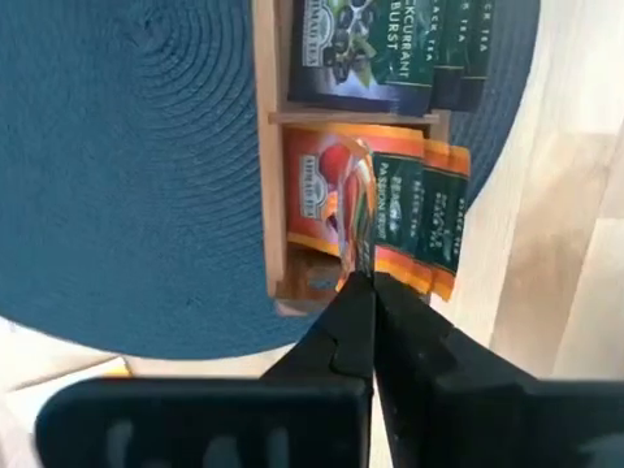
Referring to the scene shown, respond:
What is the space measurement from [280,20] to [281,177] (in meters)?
0.065

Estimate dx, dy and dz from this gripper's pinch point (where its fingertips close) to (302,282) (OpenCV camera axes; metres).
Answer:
(-0.018, 0.004, 0.085)

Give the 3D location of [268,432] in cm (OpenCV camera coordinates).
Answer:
(-0.4, 1.7, 3.5)

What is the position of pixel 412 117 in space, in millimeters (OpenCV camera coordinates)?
(39, -45, 162)

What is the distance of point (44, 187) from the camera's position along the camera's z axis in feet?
0.756

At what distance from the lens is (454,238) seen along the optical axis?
16.5 centimetres

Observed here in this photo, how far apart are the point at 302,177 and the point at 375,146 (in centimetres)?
3.8

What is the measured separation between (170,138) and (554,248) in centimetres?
22.9

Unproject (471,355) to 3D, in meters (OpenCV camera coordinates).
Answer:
(0.026, 0.020, 0.067)

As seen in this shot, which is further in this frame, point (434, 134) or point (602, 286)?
point (602, 286)

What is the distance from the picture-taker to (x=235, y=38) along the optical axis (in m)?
0.207

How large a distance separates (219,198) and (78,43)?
0.100 meters

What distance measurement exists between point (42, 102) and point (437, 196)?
20.0cm

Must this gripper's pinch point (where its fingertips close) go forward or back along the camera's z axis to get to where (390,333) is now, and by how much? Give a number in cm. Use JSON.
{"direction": "back", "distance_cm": 2.9}

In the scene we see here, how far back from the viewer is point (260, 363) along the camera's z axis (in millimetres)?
270

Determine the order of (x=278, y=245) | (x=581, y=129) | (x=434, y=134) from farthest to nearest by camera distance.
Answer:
(x=581, y=129) → (x=278, y=245) → (x=434, y=134)

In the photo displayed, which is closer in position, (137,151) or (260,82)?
(260,82)

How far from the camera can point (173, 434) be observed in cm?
3.6

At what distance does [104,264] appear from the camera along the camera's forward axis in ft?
0.803

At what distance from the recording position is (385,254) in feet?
0.584

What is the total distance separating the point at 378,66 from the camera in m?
0.164

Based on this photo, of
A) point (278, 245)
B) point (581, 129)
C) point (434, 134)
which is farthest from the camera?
point (581, 129)

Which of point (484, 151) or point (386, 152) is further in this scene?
point (484, 151)

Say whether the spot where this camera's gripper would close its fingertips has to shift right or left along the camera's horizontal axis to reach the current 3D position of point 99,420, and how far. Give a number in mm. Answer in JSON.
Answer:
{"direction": "left", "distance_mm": 32}

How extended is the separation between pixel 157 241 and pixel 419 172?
0.499 feet

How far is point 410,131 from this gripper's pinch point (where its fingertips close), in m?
0.084

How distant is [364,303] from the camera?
0.295ft
